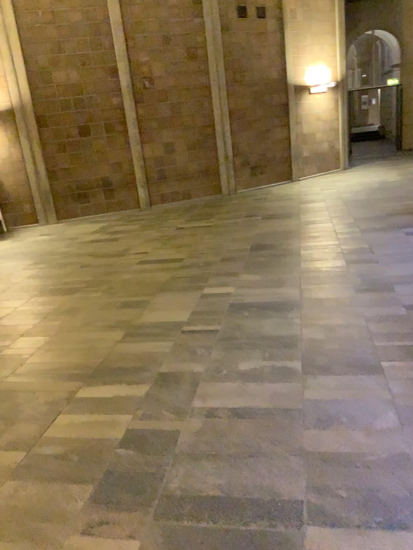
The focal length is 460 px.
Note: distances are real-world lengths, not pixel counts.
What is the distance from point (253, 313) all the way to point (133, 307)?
1.12 meters

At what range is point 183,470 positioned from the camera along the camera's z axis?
80.6 inches

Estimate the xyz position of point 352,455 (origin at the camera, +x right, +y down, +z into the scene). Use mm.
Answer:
(649, 823, 2016)

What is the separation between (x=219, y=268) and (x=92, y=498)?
315 centimetres

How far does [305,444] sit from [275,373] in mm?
657

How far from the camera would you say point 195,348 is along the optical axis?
3.19 m

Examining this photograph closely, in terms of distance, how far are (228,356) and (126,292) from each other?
178 cm

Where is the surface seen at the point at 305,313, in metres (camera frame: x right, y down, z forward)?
(0.78, 0.35, 3.55)

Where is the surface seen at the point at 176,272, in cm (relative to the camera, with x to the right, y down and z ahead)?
(-31, 4, 489)

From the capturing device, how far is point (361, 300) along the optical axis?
11.9ft

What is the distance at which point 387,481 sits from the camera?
1.86 meters

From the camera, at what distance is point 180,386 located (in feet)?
8.93

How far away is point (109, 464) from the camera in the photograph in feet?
7.02

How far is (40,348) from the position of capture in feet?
11.4

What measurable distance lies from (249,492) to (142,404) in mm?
908

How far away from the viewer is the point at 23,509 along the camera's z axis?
6.29 ft

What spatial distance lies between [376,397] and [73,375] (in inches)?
73.4

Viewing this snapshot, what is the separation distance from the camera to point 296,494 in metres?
1.84
